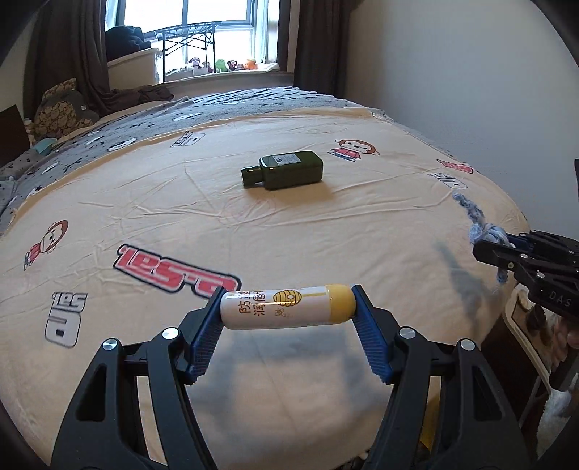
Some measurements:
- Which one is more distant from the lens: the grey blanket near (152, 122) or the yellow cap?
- the grey blanket
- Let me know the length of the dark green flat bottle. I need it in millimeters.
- ~106 millimeters
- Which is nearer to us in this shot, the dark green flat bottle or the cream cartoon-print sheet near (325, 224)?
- the cream cartoon-print sheet
